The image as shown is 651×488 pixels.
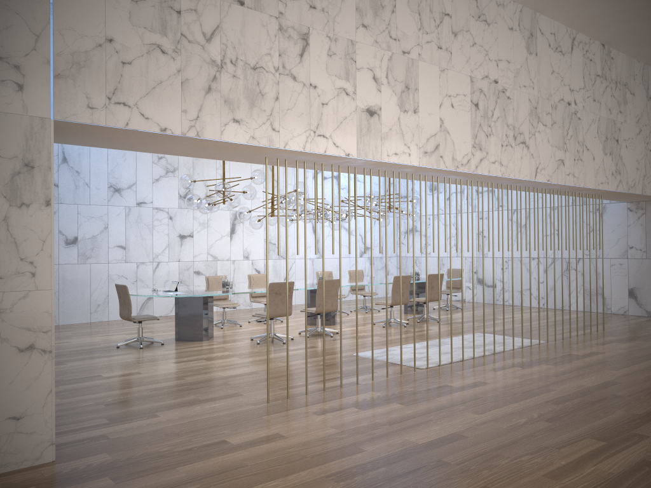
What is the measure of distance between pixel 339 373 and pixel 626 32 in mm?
7244

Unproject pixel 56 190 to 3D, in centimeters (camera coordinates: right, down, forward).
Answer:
(-552, -109, 1158)

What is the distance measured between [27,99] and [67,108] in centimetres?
27

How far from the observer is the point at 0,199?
154 inches

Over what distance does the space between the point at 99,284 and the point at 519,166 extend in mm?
8848

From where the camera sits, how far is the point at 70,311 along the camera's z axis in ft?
38.4

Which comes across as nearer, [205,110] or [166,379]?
[205,110]

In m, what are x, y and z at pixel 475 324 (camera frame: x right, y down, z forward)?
(2.98, 1.59, 11.18)

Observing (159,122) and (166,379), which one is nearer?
(159,122)

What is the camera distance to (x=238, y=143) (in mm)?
5174

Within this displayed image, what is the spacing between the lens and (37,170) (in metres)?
4.06

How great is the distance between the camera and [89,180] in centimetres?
1200

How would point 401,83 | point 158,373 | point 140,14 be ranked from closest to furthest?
point 140,14 < point 401,83 < point 158,373

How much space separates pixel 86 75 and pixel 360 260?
1308cm

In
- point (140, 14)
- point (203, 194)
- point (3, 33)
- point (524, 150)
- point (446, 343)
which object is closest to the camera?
point (3, 33)

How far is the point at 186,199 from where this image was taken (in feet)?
31.5

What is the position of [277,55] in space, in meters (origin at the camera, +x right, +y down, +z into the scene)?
(-0.46, -1.80, 5.39)

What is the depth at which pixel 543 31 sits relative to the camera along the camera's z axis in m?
8.44

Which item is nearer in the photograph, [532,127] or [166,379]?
[166,379]

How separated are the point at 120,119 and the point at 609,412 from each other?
4.99 m

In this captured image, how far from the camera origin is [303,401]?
18.5 feet

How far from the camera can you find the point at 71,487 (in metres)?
3.64

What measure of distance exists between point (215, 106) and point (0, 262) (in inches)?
84.1
